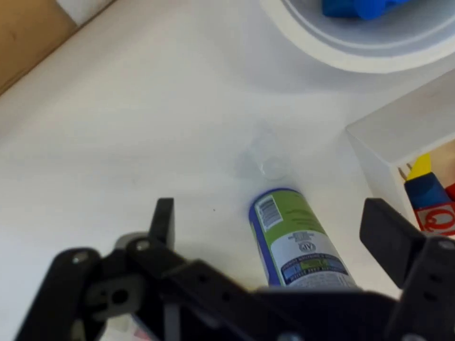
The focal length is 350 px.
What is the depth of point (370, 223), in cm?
15.1
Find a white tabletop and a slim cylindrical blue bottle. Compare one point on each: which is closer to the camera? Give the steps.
White tabletop: pixel (109, 142), depth ≈ 25.7 cm
Slim cylindrical blue bottle: pixel (304, 237), depth ≈ 23.1 cm
Depths: 23.1 < 25.7
Answer: slim cylindrical blue bottle
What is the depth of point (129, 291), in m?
0.11
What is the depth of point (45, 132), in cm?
25.0
